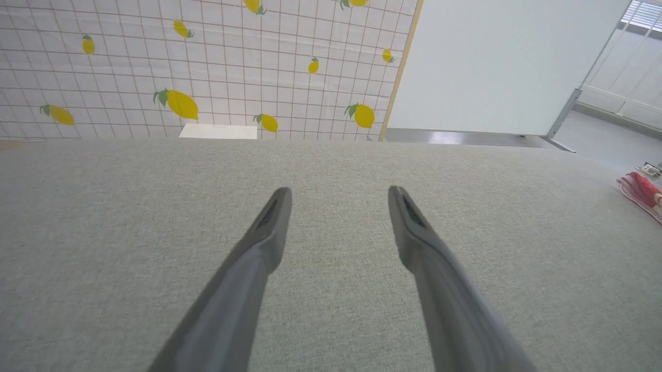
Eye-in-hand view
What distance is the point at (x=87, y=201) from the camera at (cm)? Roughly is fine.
About 22 cm.
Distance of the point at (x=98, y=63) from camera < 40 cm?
Nope.
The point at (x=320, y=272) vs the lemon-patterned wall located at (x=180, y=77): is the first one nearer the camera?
Yep.
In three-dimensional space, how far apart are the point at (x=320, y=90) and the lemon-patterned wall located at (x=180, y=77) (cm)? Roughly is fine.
About 41 cm.
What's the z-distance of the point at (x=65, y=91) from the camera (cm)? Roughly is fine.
About 67 cm.
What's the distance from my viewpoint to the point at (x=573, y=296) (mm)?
About 208 mm.
